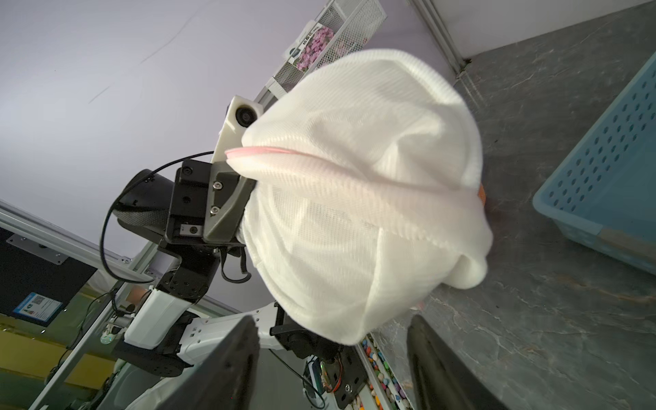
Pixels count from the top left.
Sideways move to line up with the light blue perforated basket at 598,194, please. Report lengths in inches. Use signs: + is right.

13.2

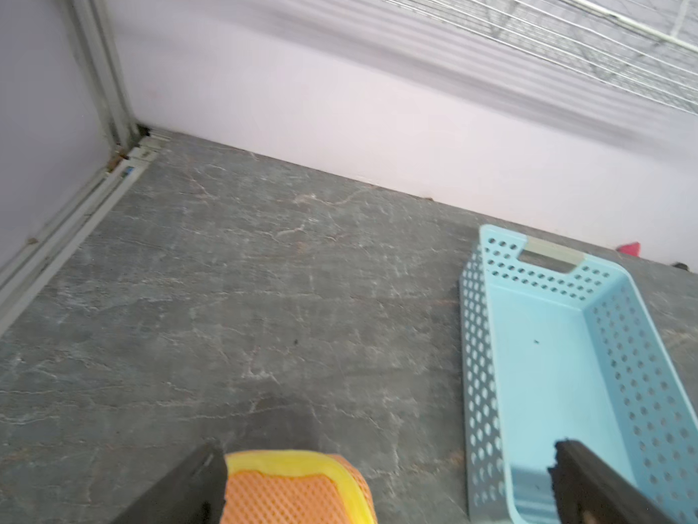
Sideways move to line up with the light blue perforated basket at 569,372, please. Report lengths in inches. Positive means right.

8.9

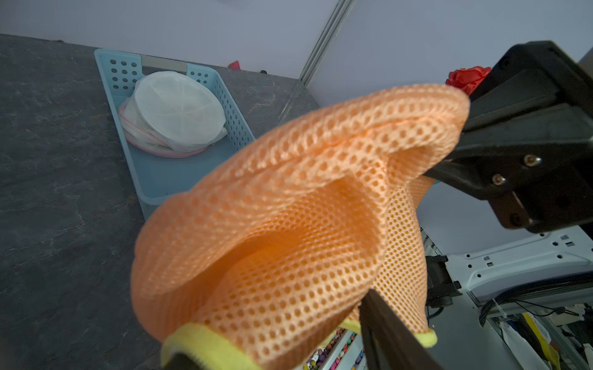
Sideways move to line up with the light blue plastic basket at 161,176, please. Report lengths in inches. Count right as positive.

-9.6

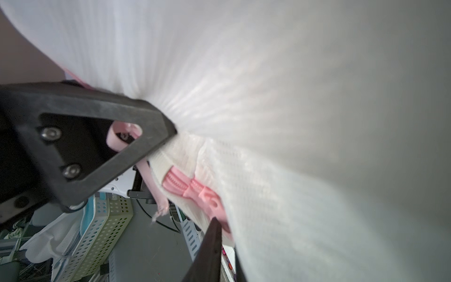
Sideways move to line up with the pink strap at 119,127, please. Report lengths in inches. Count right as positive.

-2.5

